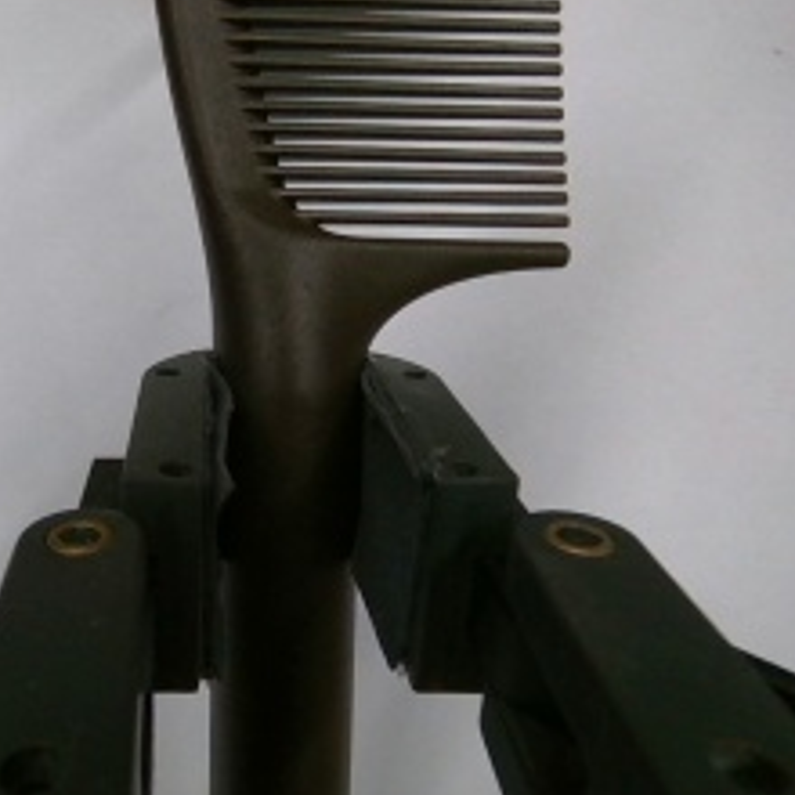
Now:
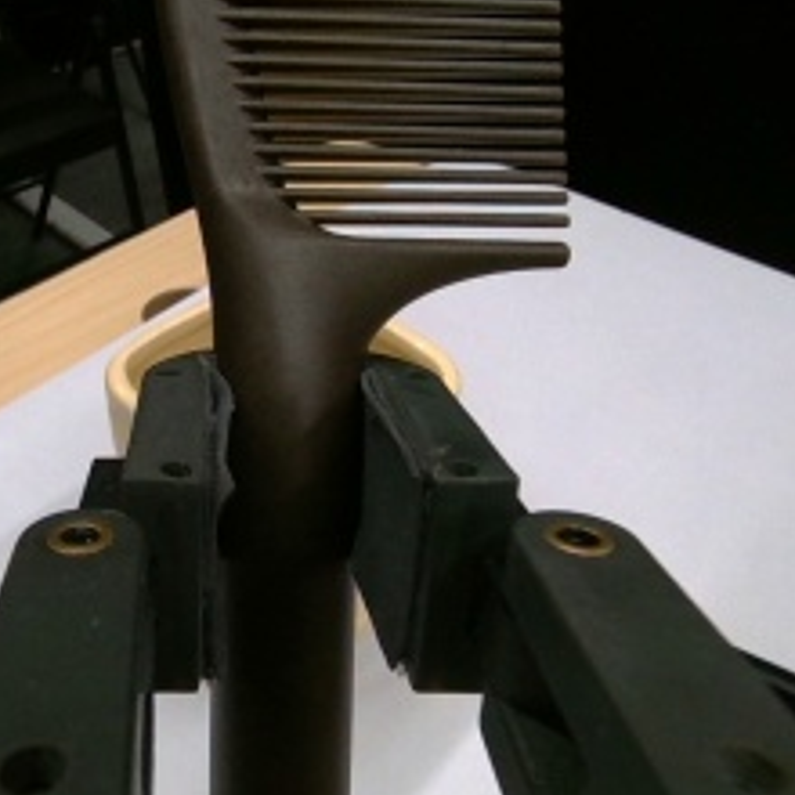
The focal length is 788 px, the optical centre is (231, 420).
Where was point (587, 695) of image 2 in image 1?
on the gripper
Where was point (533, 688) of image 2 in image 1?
on the gripper
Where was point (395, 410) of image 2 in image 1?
on the gripper
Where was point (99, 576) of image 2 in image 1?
on the gripper
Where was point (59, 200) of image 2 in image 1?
out of view
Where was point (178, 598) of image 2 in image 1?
on the gripper
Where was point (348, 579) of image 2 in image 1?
on the gripper
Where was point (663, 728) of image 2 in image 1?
on the gripper
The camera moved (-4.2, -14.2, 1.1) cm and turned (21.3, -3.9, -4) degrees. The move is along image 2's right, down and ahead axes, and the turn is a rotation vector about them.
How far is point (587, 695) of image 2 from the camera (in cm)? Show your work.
In image 1: it moves with the camera, so can't triangulate
Estimated depth ~ 5.8 cm
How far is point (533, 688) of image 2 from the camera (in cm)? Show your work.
In image 1: it moves with the camera, so can't triangulate
Estimated depth ~ 7.0 cm
